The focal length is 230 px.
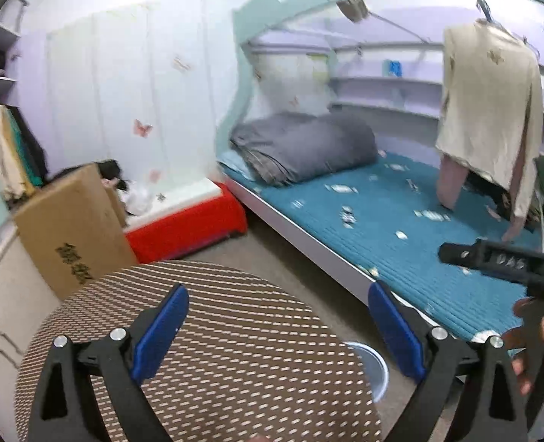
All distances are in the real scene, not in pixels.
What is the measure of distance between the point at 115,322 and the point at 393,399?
0.947 meters

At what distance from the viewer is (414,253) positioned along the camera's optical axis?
2.312ft

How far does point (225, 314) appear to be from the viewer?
0.288 m

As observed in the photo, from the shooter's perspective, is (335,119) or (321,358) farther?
(335,119)

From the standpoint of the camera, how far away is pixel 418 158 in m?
1.465

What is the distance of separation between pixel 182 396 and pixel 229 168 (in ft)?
5.014

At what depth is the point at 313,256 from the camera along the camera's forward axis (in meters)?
0.955

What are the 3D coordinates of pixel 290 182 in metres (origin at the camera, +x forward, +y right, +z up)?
(1.245, 0.098, 0.210)

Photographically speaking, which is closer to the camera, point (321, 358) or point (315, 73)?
point (321, 358)

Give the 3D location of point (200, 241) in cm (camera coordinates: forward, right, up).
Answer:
(147.1, -47.0, -13.6)

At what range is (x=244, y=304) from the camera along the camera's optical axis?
30.1cm

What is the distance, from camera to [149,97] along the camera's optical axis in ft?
4.008

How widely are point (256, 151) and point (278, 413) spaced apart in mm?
1270

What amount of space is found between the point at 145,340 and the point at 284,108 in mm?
1961

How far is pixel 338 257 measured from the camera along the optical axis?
80.3 centimetres

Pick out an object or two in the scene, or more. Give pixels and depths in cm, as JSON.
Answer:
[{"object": "dotted stool", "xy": [207, 345], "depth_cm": 24.7}]

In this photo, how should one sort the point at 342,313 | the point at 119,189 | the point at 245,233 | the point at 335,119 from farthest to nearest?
1. the point at 245,233
2. the point at 335,119
3. the point at 119,189
4. the point at 342,313

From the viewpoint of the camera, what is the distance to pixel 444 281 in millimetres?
563
